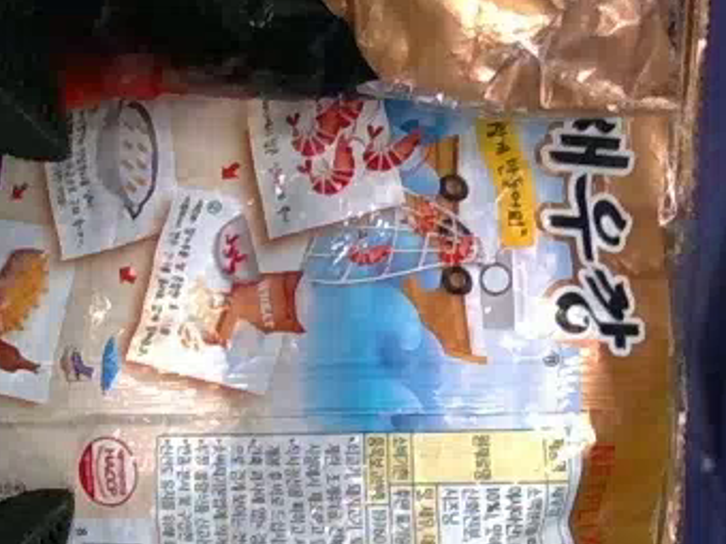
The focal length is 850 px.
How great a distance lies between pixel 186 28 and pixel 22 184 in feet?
0.20

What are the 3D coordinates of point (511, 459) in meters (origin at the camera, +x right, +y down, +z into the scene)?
(0.030, 0.038, 0.165)

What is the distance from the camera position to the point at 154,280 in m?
0.18

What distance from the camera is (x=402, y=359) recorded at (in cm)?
17.0

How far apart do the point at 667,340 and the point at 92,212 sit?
128 millimetres

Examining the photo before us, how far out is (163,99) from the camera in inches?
7.43

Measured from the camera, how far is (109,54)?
6.80 inches

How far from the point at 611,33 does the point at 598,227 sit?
0.04 meters

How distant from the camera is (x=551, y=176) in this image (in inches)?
6.82

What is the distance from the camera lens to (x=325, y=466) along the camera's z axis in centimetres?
17.0

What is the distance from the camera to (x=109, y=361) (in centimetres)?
18.3

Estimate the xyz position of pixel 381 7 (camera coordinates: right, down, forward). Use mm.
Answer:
(3, -48, 155)

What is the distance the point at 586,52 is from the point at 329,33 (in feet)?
0.15

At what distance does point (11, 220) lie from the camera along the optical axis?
195 mm

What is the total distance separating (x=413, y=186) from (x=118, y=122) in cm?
6.9

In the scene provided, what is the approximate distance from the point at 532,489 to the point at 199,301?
79 mm

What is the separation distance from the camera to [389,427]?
16.8 cm

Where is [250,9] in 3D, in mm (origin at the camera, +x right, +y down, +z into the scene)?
(-21, -49, 159)
